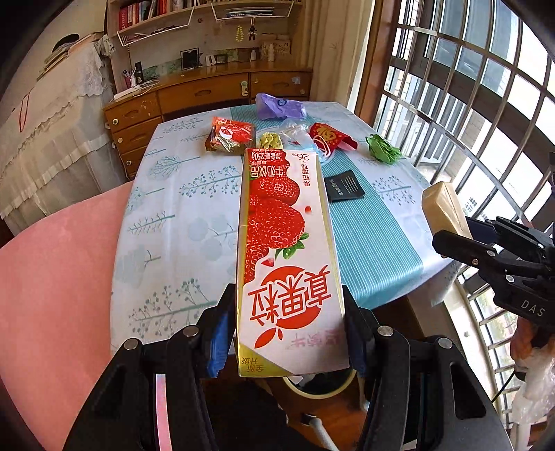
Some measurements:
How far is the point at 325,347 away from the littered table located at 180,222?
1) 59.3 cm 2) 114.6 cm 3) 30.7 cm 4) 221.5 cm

3) 30.7 cm

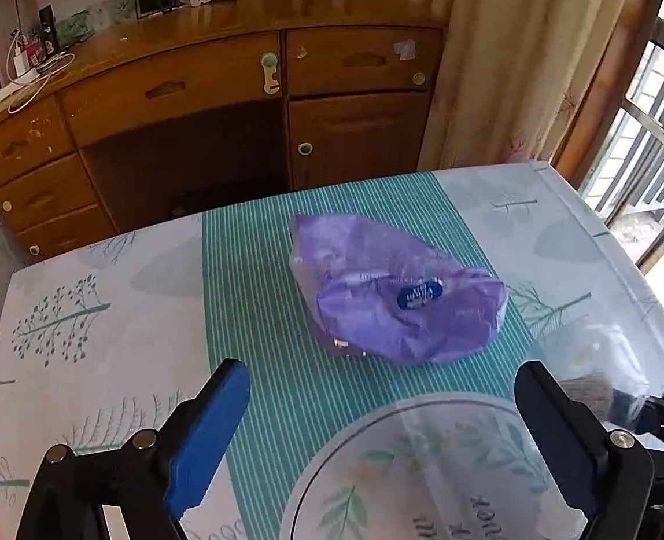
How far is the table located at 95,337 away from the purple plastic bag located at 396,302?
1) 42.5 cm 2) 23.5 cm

2) 23.5 cm

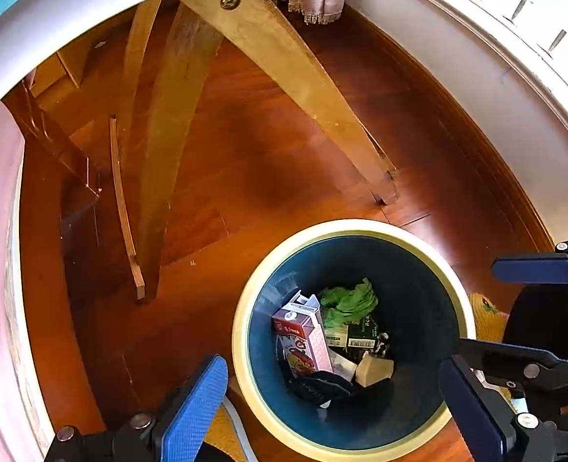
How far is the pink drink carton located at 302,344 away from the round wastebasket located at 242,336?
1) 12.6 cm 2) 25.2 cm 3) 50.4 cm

1) 12.6 cm

